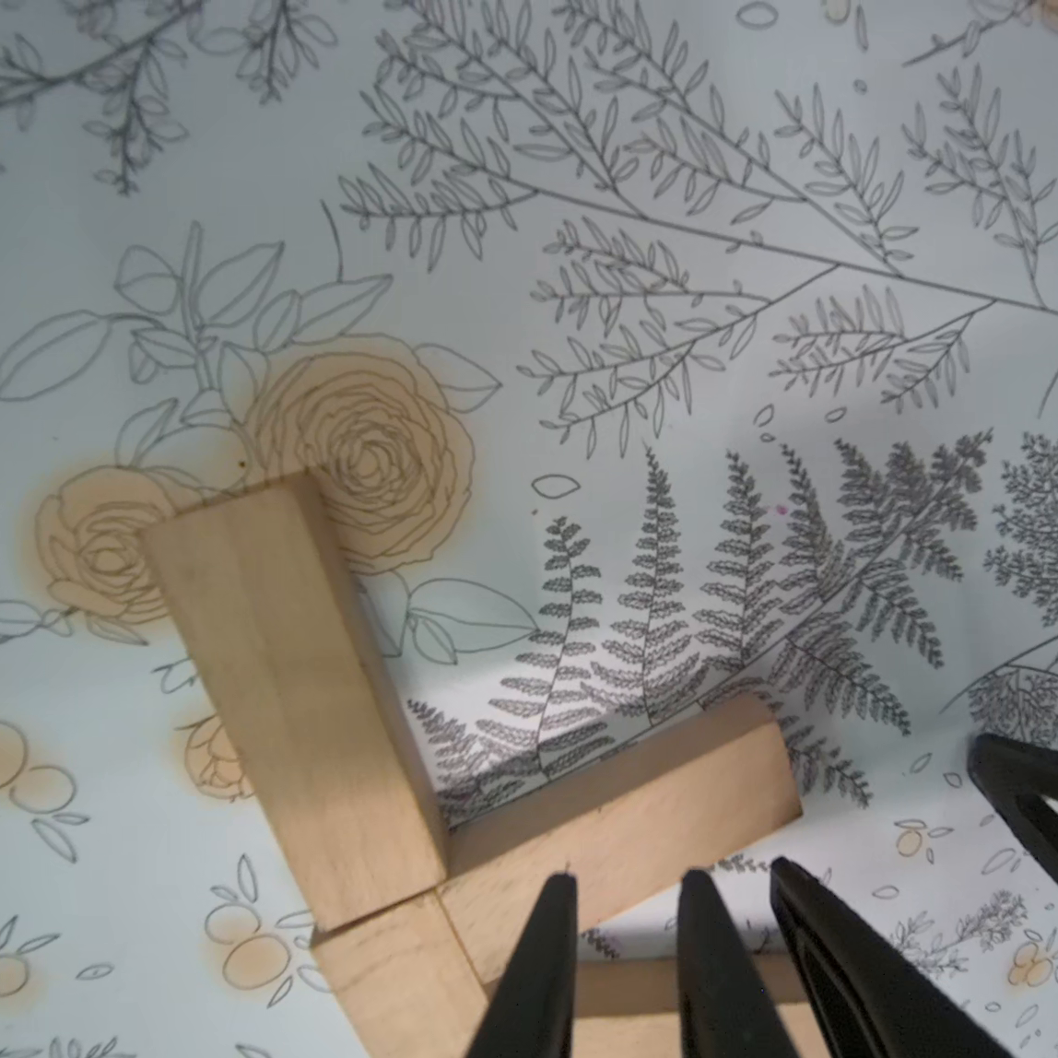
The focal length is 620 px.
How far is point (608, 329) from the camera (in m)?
0.120
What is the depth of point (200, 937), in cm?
12.4
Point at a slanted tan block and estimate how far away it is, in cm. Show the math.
Pixel: (250, 562)
Edges: (224, 502), (382, 908)
Apparent span = sqrt((382 - 224)**2 + (908 - 502)**2) = 436 px
Real span ~ 7.4 cm
Distance from the camera = focal length * real span / apparent span = 620 * 7.4 / 436 = 10.5 cm
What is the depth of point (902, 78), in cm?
12.4
